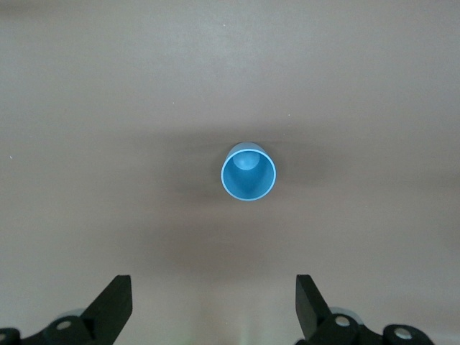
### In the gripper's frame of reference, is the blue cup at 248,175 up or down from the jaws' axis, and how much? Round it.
3 centimetres up.

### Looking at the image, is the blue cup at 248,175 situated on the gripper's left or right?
Right.

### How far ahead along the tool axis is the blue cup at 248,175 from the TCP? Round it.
About 33 centimetres.

